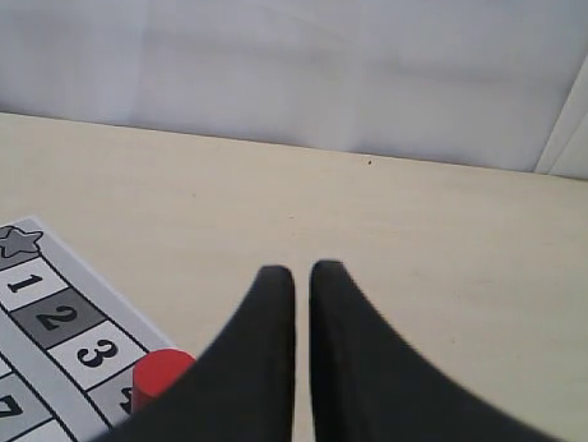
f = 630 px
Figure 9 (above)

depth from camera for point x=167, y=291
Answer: Approximately 470mm
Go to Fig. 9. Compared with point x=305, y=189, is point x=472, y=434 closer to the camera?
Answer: Yes
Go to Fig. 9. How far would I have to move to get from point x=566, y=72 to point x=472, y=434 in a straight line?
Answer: Approximately 717mm
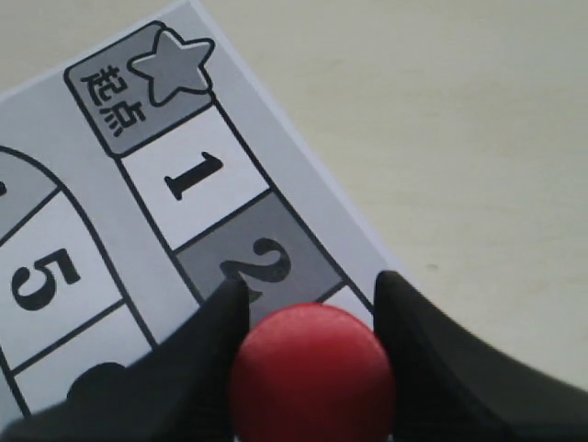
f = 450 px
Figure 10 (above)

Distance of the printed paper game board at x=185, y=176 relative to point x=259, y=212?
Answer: Approximately 34mm
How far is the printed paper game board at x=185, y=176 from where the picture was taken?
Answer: Approximately 181mm
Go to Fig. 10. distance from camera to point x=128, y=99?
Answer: Approximately 195mm
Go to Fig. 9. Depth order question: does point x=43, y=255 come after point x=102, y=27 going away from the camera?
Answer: No
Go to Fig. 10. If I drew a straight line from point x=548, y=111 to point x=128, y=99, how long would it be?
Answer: Approximately 174mm
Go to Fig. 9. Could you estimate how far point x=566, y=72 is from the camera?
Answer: Approximately 695mm
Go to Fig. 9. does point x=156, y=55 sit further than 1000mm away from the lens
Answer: No
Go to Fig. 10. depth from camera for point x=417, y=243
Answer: Approximately 167mm
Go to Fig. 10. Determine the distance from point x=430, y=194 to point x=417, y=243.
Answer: Approximately 21mm
